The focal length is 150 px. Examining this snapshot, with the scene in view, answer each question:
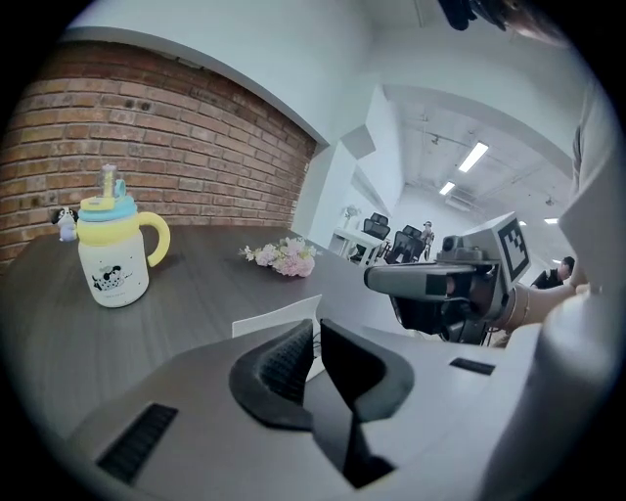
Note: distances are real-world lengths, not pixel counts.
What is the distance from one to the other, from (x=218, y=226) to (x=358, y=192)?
6.557 ft

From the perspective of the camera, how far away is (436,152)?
96.76 inches

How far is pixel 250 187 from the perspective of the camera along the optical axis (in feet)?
2.589

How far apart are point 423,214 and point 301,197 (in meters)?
4.942

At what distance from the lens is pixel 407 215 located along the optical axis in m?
4.520

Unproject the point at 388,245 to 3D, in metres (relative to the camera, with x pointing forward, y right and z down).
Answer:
(2.776, 1.514, -0.084)

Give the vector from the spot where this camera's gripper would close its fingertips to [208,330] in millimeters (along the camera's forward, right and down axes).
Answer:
(73, -169, 72)

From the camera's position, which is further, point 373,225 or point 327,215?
point 373,225

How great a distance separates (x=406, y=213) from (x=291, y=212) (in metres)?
4.866

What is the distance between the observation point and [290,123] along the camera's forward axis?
77.0 centimetres

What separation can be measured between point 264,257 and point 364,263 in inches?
55.47

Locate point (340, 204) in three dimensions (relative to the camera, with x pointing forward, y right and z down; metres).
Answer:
(1.347, 0.260, -0.428)

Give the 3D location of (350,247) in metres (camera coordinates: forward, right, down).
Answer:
(2.679, 0.690, -0.041)

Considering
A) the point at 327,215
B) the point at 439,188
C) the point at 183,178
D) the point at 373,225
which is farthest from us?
the point at 439,188

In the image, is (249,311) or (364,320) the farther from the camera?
(364,320)

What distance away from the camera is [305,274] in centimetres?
42.5

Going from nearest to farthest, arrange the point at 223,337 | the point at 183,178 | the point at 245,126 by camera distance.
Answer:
the point at 223,337 → the point at 183,178 → the point at 245,126

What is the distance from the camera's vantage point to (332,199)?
3.907ft

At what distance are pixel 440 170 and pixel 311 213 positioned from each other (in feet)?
15.199

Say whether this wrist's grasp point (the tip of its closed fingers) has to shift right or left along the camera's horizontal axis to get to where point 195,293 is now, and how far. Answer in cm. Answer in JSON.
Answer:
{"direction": "left", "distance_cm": 23.6}

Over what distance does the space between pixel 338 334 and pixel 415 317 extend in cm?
10.6

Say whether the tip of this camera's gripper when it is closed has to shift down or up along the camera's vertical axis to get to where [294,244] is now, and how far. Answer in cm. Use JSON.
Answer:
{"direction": "up", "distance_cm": 6.8}

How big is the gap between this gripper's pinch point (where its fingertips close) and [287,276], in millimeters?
310

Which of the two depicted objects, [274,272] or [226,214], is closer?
[274,272]

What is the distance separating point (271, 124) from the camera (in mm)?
685

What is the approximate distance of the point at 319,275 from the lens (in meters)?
0.475

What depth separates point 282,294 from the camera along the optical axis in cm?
33.2
